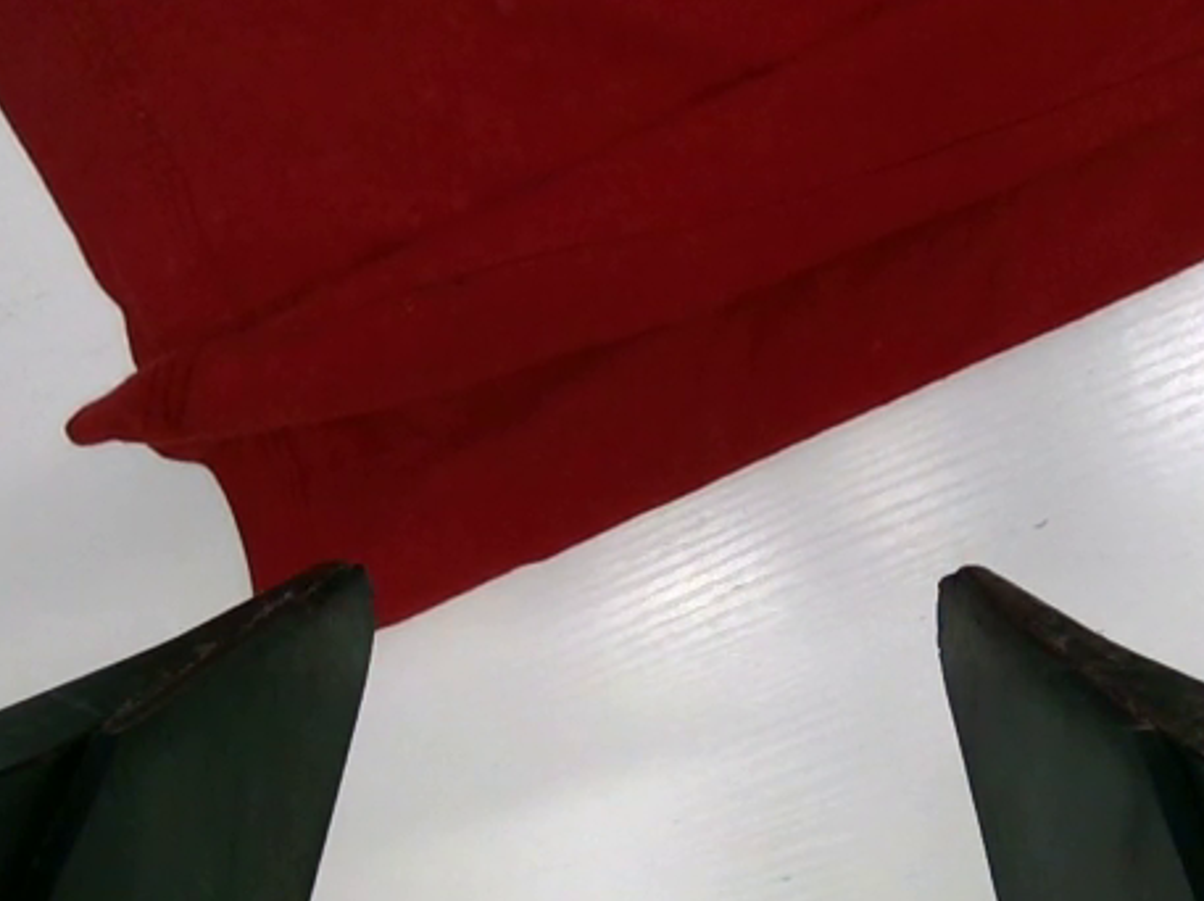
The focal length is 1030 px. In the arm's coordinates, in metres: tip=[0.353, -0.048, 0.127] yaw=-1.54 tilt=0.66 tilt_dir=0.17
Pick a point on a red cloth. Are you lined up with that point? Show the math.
Red cloth: pixel (517, 172)
Going straight down, the gripper lands at: (714, 424)
Gap right in the picture ≈ -0.046 m
Gap up in the picture ≈ 0.059 m
Picture right, in the arm's axes = (cos(yaw), sin(yaw)) = (cos(-1.54), sin(-1.54)) = (0.031, -1.000)
Picture up, in the arm's axes = (-sin(yaw), cos(yaw)) = (1.000, 0.031)
Move = gap right · picture right + gap up · picture up = -0.046 · (0.031, -1.000) + 0.059 · (1.000, 0.031) = (0.058, 0.048) m
Goal = tip + move = (0.353, -0.048) + (0.058, 0.048) = (0.411, 0.000) m
Distance to move = √(0.058² + 0.048²) = 0.075 m
Lined up (within 0.02 m)? 0.075 ≥ 0.02, so no
